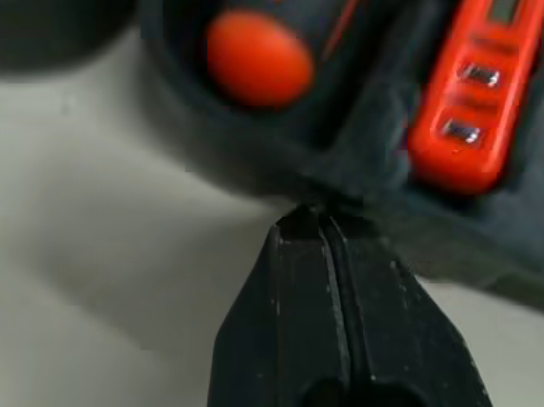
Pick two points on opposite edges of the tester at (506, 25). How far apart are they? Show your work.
Real span ≈ 1.7 cm
Edge pixels: (456, 11), (540, 36)
Span in pixels = √((540 - 456)² + (36 - 11)²) = 88 px
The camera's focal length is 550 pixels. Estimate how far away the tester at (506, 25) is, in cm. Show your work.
Distance from the camera = focal length · real span / span in pixels = 550 · 1.7 / 88 = 10.6 cm
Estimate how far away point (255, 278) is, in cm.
7.7
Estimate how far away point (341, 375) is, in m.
0.059
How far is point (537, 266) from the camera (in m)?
0.084
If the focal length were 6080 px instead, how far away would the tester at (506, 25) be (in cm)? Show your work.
Distance from the camera = focal length · real span / span in pixels = 6080 · 1.7 / 88 = 117.5 cm
